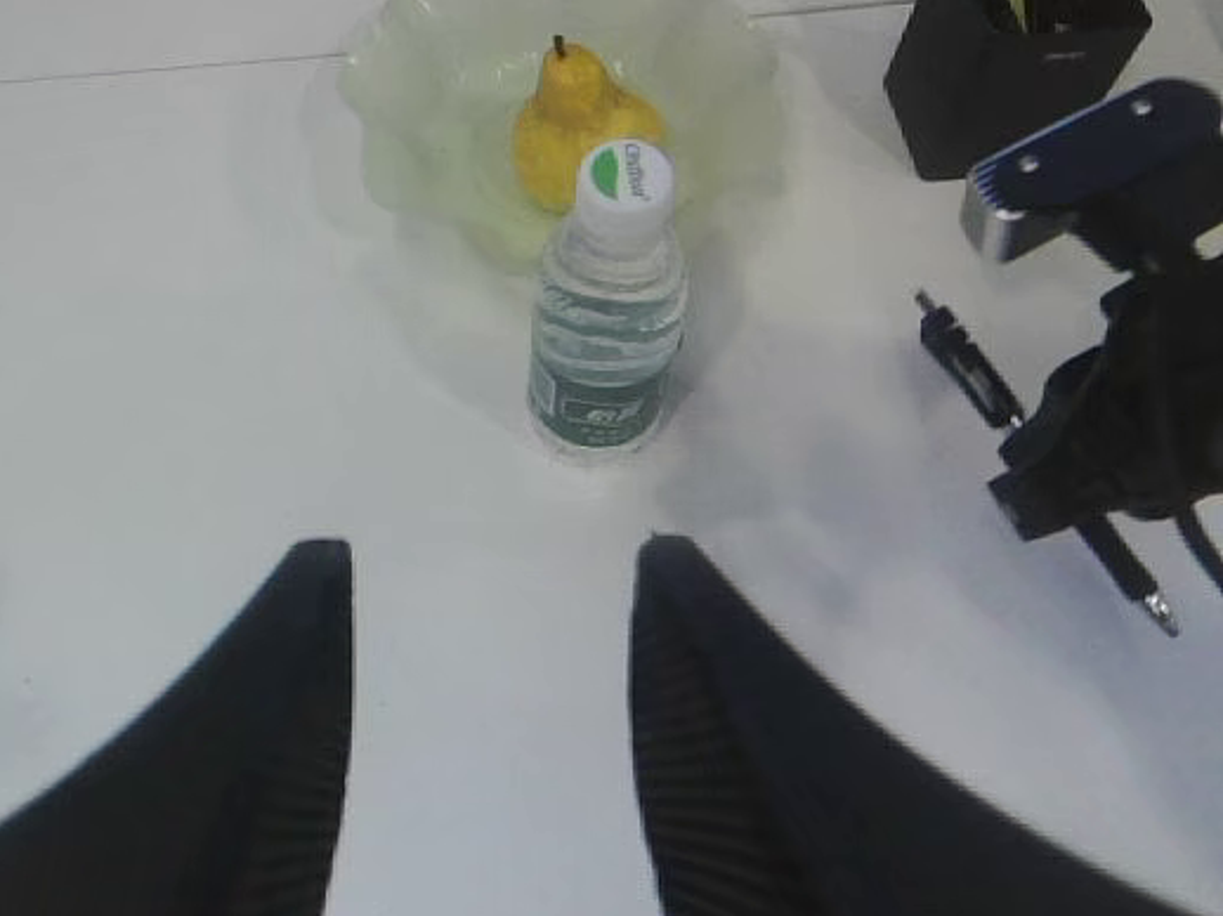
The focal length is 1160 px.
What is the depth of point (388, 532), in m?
0.501
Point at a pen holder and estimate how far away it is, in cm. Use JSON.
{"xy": [973, 81], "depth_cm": 53.9}
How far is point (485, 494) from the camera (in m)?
0.509
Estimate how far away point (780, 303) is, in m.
0.560
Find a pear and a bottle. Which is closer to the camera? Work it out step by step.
Pear: at (579, 107), depth ≈ 53.3 cm
Bottle: at (605, 329), depth ≈ 41.9 cm
Depths: 41.9 < 53.3
Closer: bottle
